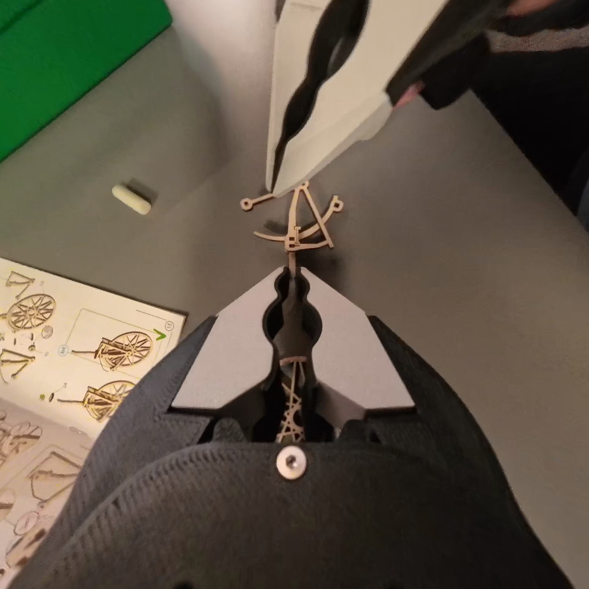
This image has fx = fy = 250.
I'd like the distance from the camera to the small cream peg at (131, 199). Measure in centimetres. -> 17.2
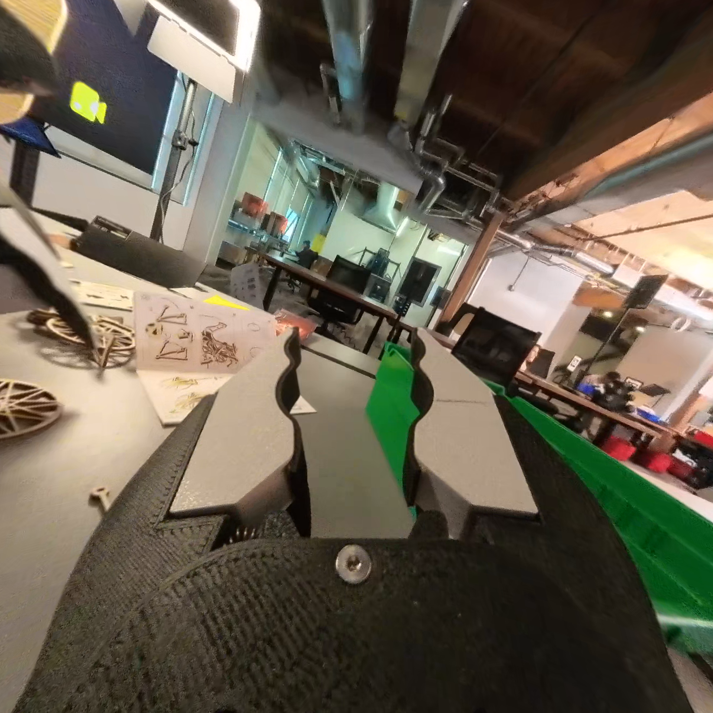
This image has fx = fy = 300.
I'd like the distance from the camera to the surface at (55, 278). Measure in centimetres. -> 21.1
